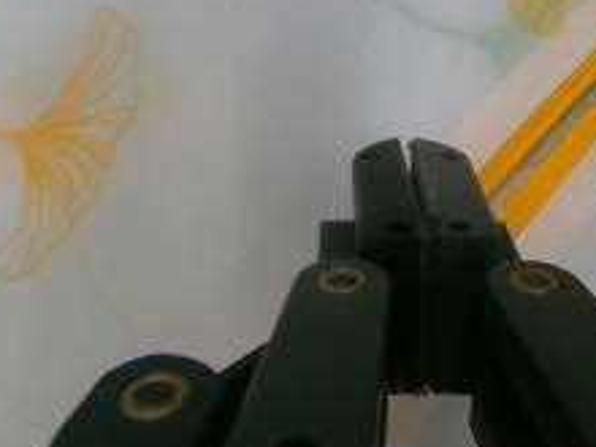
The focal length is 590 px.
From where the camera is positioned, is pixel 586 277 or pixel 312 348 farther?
pixel 586 277

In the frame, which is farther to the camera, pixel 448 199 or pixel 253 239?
pixel 253 239

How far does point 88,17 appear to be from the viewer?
0.133 m

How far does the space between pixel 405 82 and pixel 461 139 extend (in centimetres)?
1.7

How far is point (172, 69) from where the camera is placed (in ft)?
0.412

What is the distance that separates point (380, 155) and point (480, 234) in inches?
1.11

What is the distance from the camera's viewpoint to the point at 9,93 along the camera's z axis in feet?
0.430

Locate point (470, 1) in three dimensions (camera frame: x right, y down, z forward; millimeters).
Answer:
(36, -47, 120)

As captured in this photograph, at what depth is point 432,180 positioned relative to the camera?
0.290 ft

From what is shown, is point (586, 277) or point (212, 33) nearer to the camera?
point (586, 277)

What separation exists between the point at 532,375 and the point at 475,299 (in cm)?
1.9

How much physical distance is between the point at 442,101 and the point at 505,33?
20mm

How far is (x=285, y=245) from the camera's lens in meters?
0.111

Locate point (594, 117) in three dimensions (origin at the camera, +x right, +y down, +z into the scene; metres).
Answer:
(0.059, -0.021, 0.110)

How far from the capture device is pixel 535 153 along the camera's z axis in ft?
0.361

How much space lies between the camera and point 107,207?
119mm

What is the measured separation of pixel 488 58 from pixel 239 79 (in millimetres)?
51

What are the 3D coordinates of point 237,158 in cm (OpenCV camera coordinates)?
(-1.2, -1.3, 11.7)

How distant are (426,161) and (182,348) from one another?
0.054 metres

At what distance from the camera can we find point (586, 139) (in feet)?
0.357

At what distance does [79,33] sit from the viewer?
0.132 meters

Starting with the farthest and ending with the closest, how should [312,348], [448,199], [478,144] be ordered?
1. [478,144]
2. [448,199]
3. [312,348]

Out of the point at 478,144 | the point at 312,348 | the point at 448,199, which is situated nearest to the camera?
the point at 312,348
